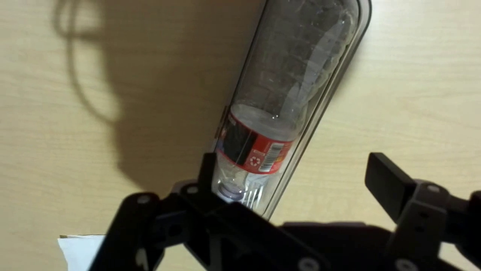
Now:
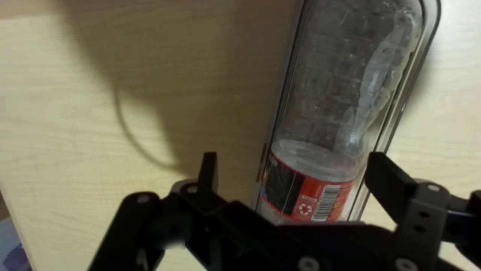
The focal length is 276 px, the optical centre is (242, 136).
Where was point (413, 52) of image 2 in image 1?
[348, 45]
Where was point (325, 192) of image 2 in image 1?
[272, 148]
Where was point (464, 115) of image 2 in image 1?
[376, 98]
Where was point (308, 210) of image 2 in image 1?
[257, 162]
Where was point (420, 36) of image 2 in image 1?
[354, 33]
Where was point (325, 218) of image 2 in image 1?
[269, 169]
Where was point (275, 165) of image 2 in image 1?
[233, 124]
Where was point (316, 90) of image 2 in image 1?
[273, 65]
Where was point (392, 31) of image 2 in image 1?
[335, 25]
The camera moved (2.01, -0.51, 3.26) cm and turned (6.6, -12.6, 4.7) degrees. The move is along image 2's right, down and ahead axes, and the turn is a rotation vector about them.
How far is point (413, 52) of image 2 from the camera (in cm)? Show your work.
In image 1: (348, 45)
Lens distortion: small
Without the rotation = (348, 45) rotated by (-6.6, 12.6, -4.7) degrees = (412, 59)
Parallax in y = 59 - 52 = 7 px, too small to triangulate
Estimated depth: about 16.7 cm
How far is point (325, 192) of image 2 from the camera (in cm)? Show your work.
In image 1: (272, 148)
Lens distortion: small
Without the rotation = (272, 148) rotated by (-6.6, 12.6, -4.7) degrees = (339, 176)
Parallax in y = 176 - 192 = -16 px
Pixels from centre = 176 - 136 = 40 px
Depth = (focal length * move down - pixels from centre * move ahead) / parallax = (276 * (-0.51) - 40 * 3.26) / (-16) = (-140.76 - 130.4) / (-16) = -271.16 / (-16) = 16.9 cm
